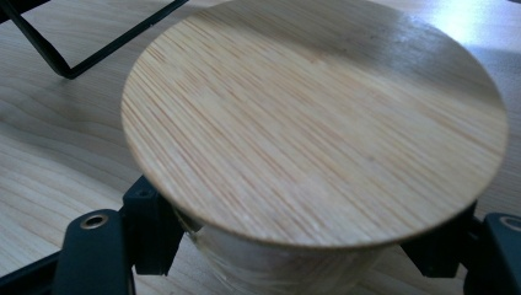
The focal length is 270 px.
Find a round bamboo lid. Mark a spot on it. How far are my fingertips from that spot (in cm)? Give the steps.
Where the fingertips would meet: pixel (281, 163), depth ≈ 11.2 cm
Round bamboo lid: pixel (313, 117), depth ≈ 5.9 cm
Ahead = object depth - fingertip depth = 5.9 - 11.2 = -5.3 cm
Right of the fingertips ≈ 0.3 cm
Down from the fingertips ≈ -1.3 cm
Straight-line distance = √(ahead² + right² + down²) = √((-5.3)² + 0.3² + (-1.3)²) = 5.5 cm
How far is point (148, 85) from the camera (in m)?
0.067
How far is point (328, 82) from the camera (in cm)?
6.5
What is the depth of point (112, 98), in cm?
19.1
